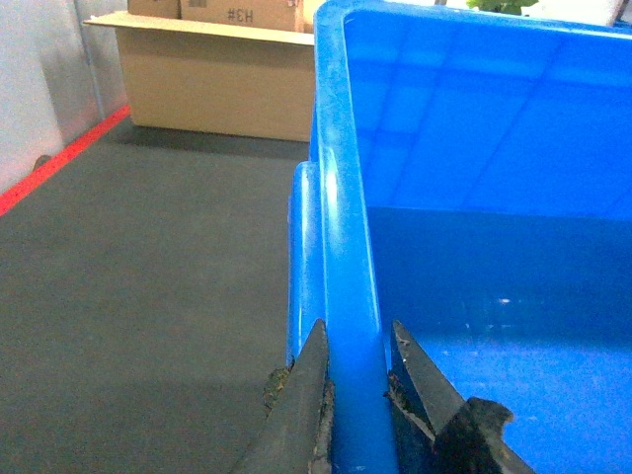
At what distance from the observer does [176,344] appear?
0.450 m

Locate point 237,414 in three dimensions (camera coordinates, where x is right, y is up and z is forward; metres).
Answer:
(-0.085, -0.160, 0.385)

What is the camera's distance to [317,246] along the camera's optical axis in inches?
4.71

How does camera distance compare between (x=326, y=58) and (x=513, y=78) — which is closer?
(x=326, y=58)

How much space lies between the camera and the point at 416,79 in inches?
9.39

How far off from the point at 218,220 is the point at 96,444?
400 millimetres

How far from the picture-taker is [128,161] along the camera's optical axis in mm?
838

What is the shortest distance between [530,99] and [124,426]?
42.0 centimetres

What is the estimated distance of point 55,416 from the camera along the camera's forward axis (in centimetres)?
36.7

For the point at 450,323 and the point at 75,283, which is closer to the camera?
the point at 450,323

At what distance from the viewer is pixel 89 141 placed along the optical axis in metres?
0.905

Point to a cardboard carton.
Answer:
[217,85]

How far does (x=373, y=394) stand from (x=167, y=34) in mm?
998

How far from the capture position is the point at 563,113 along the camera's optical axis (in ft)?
0.853

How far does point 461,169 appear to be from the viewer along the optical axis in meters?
0.300

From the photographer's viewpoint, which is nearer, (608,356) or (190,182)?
(608,356)

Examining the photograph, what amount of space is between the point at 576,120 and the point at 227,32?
30.62 inches

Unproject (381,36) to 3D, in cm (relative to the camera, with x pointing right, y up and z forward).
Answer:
(3.0, 11.5, 21.6)
